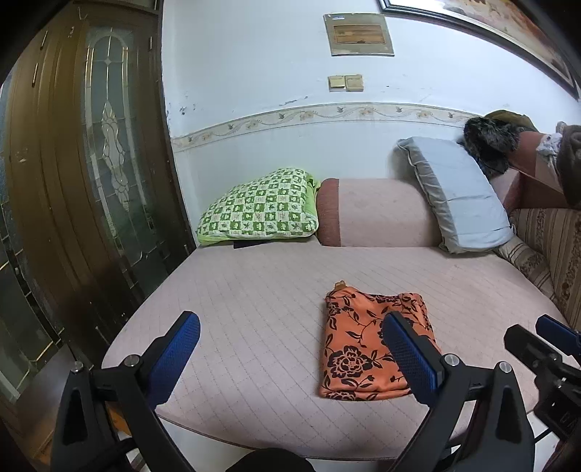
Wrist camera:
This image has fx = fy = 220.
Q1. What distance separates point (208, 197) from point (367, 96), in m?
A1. About 1.076 m, straight-line.

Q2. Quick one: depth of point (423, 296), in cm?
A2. It's 52.3 cm away.

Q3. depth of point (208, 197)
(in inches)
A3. I'd estimate 51.3 in.

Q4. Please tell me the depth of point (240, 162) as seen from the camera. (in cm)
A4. Looks like 115.6 cm.

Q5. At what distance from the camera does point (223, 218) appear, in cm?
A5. 88.0 cm.

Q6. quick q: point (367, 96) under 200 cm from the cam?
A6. yes

